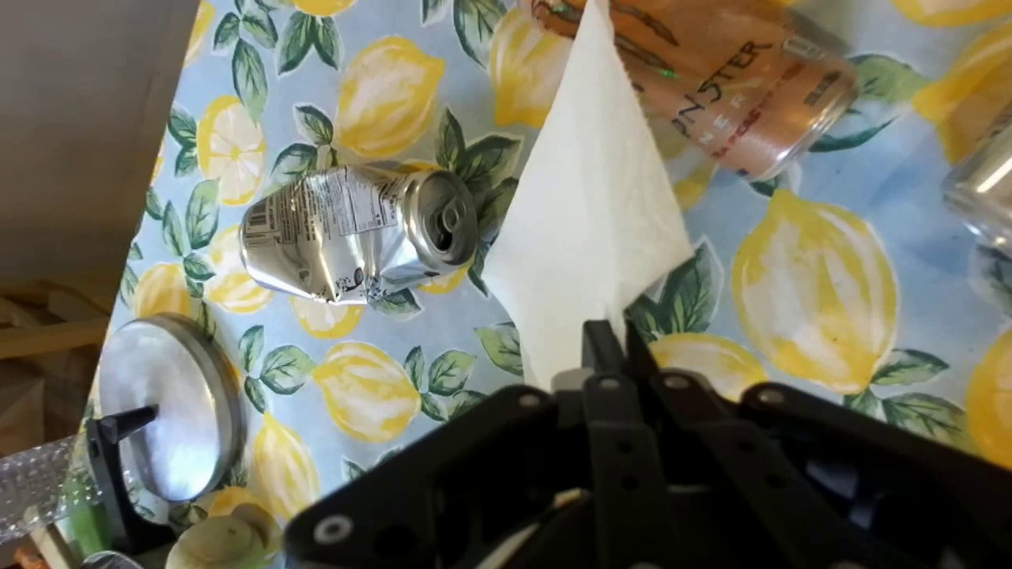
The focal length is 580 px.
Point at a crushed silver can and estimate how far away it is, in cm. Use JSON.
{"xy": [348, 234], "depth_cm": 34.9}
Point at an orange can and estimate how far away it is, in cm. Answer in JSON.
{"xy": [728, 95], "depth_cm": 22.7}
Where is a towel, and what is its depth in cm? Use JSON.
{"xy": [589, 205], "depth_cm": 17.6}
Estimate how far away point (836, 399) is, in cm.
27.0
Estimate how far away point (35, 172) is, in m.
1.34
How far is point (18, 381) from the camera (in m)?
1.16
